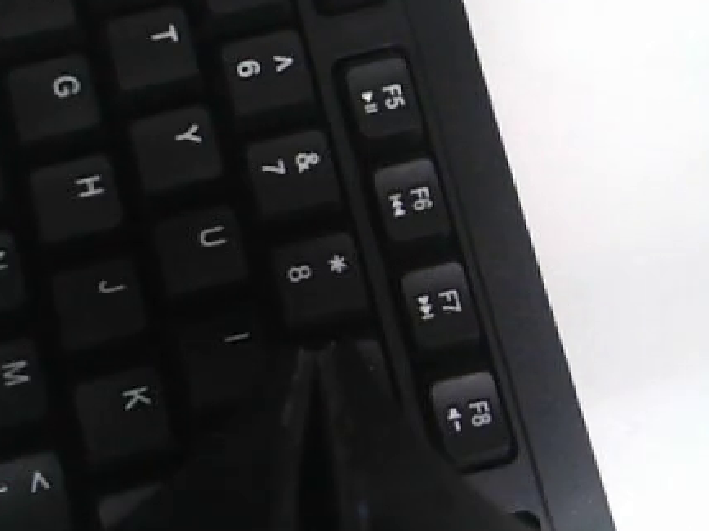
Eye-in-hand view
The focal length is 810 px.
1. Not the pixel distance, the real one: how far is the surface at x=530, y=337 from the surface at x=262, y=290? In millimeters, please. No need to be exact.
48
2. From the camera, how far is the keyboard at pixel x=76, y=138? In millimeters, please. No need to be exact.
140
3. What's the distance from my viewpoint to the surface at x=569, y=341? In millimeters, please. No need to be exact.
157
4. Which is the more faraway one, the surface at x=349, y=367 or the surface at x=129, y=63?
surface at x=129, y=63
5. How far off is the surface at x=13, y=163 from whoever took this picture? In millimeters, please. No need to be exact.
139
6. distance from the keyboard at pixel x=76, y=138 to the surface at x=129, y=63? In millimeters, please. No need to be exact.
16
